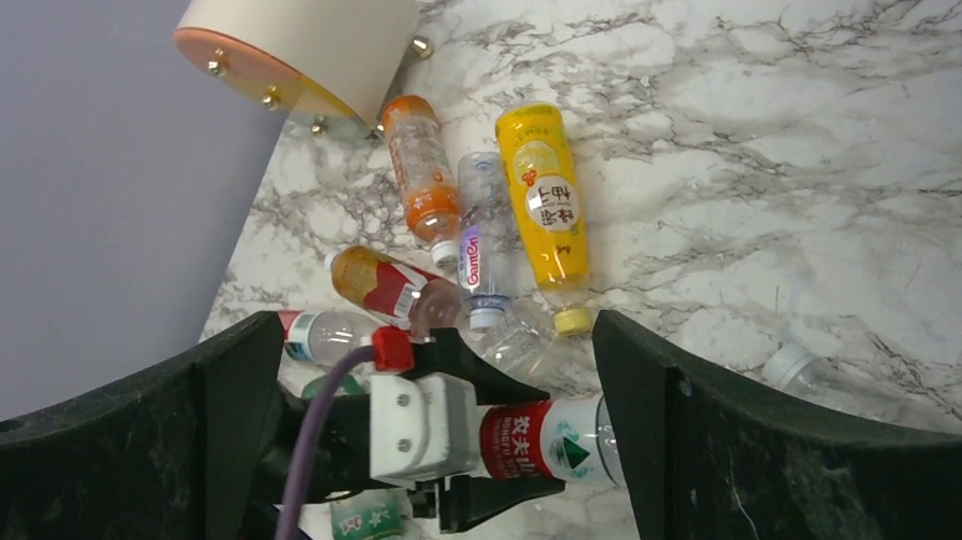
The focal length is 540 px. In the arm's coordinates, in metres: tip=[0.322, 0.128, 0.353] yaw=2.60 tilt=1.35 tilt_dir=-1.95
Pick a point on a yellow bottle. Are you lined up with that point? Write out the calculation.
Yellow bottle: pixel (530, 131)
Going straight down, the gripper lands at: (705, 425)
Gap right in the picture ≈ -0.090 m
Gap up in the picture ≈ 0.262 m
Picture right, in the arm's axes = (cos(yaw), sin(yaw)) = (cos(2.60), sin(2.60)) = (-0.857, 0.516)
Picture up, in the arm's axes = (-sin(yaw), cos(yaw)) = (-0.516, -0.857)
Move = gap right · picture right + gap up · picture up = -0.090 · (-0.857, 0.516) + 0.262 · (-0.516, -0.857) = (-0.058, -0.271) m
Target = tip + move = (0.322, 0.128) + (-0.058, -0.271) = (0.264, -0.143) m
Distance to move = √((-0.058)² + (-0.271)²) = 0.277 m
Lined up (within 0.02 m)? 0.277 ≥ 0.02, so no
